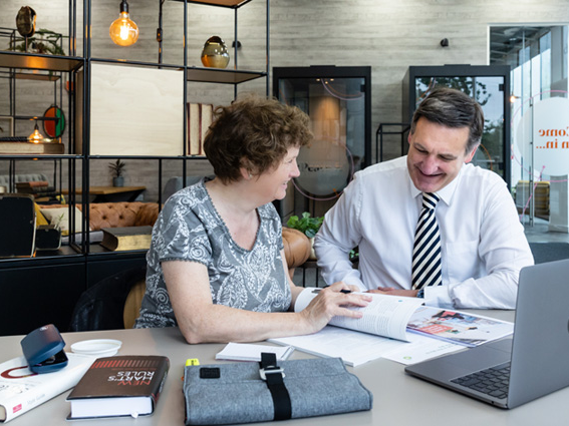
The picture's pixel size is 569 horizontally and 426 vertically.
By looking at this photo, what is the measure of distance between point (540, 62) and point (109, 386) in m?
8.55

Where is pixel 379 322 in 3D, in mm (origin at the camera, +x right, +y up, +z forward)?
(235, -269, 1441)

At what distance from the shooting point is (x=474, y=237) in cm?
214

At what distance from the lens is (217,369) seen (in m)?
1.09

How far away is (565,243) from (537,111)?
73.7 inches

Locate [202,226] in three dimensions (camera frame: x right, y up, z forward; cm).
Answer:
(-23, -4, 162)

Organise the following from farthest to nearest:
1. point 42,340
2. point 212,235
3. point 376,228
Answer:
point 376,228
point 212,235
point 42,340

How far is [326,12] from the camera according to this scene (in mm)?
8682

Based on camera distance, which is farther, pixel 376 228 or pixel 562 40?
pixel 562 40

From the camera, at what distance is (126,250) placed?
10.6ft

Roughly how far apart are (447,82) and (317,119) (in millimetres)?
1732

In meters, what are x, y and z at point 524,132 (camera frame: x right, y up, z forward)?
(3.36, 1.12, 8.17)

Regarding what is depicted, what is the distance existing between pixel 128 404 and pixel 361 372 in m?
0.48

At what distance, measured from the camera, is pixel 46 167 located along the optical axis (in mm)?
9435

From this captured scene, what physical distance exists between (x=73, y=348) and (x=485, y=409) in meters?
0.87

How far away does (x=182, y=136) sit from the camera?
131 inches

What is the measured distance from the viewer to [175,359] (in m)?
1.32

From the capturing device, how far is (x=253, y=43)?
349 inches

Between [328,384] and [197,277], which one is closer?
[328,384]

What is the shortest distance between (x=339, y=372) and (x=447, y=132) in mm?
1210

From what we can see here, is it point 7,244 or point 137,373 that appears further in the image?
point 7,244

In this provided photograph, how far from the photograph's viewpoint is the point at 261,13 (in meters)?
8.81

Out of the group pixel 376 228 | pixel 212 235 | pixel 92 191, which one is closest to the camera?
pixel 212 235
